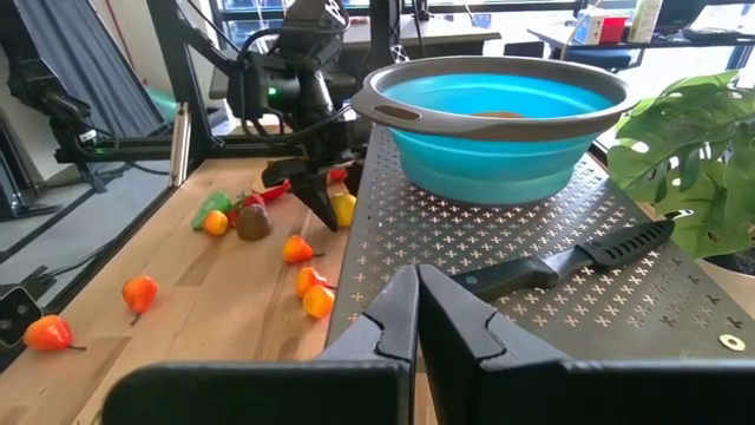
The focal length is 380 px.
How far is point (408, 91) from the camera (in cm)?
35.2
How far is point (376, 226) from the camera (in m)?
0.27
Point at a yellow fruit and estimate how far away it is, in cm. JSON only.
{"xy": [345, 201], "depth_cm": 49.8}
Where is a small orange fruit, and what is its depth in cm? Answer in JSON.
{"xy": [319, 301], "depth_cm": 37.5}
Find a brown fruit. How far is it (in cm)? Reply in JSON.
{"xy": [255, 224], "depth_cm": 49.5}
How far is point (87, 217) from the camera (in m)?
2.08
